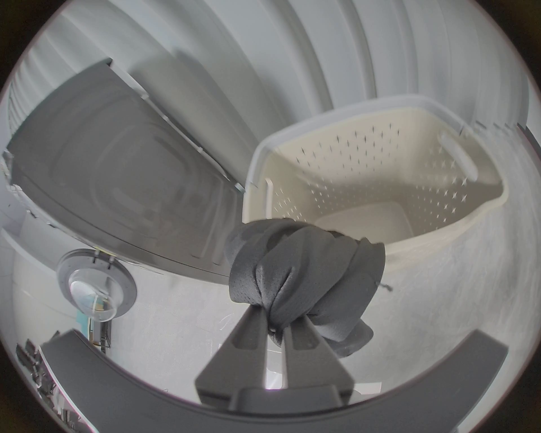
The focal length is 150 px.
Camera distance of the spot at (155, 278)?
95.0 centimetres
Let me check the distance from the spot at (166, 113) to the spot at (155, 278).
119.6 centimetres
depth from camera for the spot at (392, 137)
23.5 centimetres
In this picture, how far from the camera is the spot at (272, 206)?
29.2 centimetres
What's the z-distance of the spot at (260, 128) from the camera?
50.0 centimetres
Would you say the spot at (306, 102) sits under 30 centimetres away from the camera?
No
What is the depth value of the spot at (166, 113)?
38.1 centimetres
